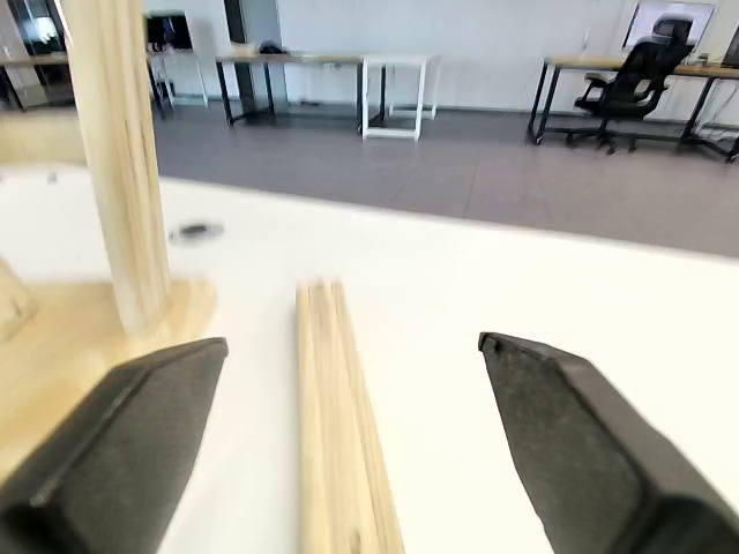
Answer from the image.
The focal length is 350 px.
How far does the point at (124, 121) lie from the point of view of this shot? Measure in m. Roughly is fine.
0.17 meters.
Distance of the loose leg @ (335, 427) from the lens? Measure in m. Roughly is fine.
0.18 meters.
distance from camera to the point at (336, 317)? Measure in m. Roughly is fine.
0.23 meters.
